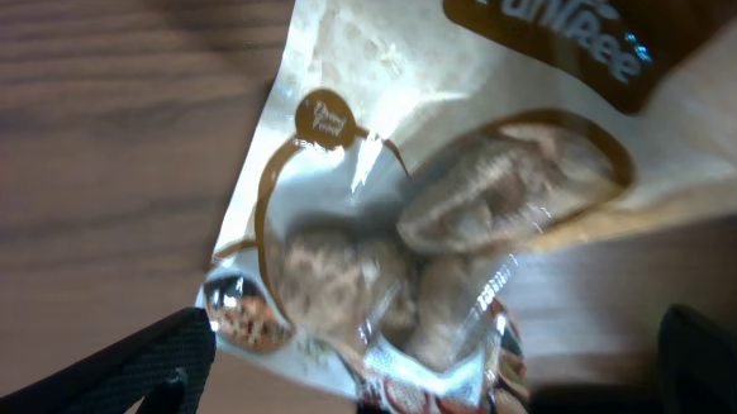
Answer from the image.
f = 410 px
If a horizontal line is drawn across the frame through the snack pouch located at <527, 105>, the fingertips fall below it.
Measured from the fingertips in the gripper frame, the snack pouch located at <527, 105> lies 3.5cm right, 4.1cm up and 4.5cm forward.
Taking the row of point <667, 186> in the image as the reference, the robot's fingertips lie below it.
